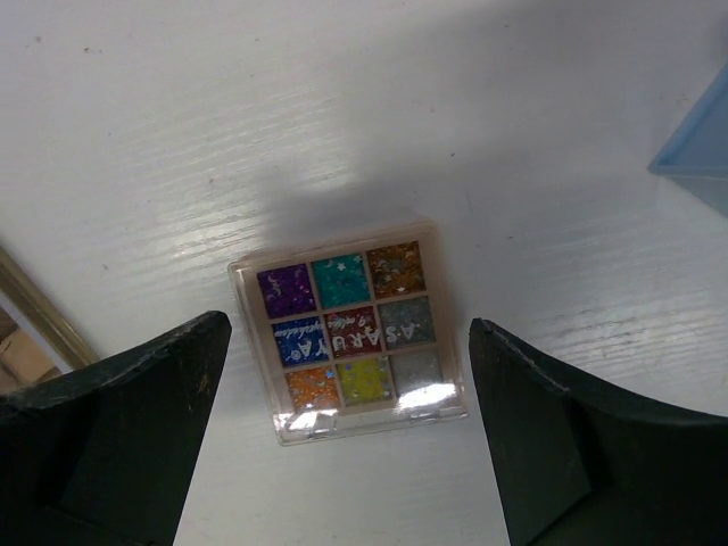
The spot at (380, 393) has a depth from the camera of 6.6 in.
The depth of the spot at (98, 265) is 6.4 in.
As far as I can tell, the spot at (643, 320) is 6.2 in from the camera.
The estimated distance from the spot at (181, 446) to the spot at (643, 320) is 6.1 in.
The spot at (205, 399) lies at roughly 5.2 in from the camera.
From where the picture was taken, the spot at (287, 168) is about 5.9 in away.
Of the two, the spot at (658, 206) and the spot at (181, 446), the farther is the spot at (658, 206).
